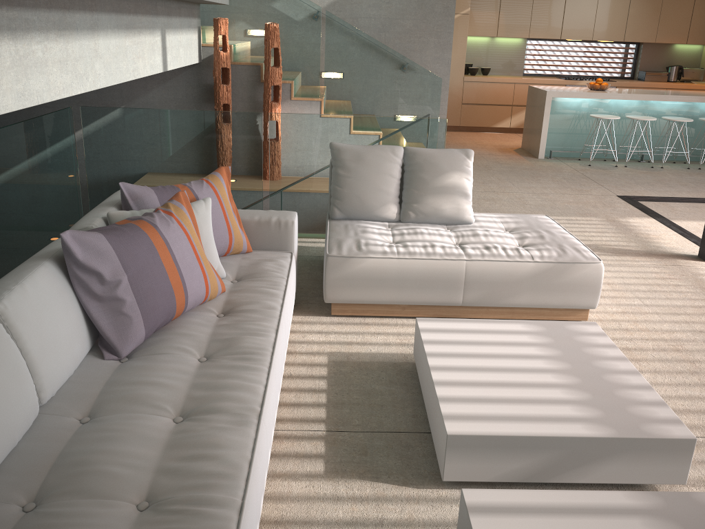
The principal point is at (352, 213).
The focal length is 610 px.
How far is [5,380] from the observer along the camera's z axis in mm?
1752

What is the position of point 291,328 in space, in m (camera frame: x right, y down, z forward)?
(-0.34, 0.64, 3.37)

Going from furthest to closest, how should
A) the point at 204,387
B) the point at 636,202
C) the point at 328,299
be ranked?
1. the point at 636,202
2. the point at 328,299
3. the point at 204,387

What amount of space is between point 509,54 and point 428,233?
752 cm

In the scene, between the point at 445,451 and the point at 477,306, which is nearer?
the point at 445,451

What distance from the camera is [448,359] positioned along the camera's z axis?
8.65 feet

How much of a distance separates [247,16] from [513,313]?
170 inches

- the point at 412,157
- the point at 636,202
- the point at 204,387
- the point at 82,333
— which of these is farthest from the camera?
the point at 636,202

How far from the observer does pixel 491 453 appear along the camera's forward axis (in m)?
2.17

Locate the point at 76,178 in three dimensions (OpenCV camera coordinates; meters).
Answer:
(-2.06, -0.26, 4.53)

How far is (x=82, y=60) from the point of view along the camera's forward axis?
3379 millimetres

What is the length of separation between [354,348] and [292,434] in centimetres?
77

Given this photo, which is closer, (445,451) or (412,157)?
(445,451)

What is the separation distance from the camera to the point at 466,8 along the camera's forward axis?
9.55 meters

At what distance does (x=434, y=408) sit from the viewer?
2401mm

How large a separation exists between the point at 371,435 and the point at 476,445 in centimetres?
51

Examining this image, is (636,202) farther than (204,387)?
Yes

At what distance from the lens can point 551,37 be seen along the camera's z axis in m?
9.92

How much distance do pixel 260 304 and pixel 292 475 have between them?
0.75 metres

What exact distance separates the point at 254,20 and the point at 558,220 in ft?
11.9

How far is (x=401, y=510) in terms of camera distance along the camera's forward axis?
2.13 meters

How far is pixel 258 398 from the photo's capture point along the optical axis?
6.74 feet

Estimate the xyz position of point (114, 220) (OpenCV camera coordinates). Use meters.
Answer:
(-1.04, 0.03, 2.66)
